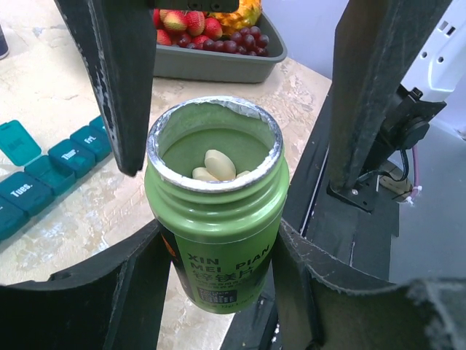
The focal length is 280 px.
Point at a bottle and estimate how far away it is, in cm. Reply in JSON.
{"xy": [219, 219], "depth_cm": 8.3}
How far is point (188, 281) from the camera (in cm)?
11.7
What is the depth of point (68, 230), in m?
0.272
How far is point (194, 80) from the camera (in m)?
0.475
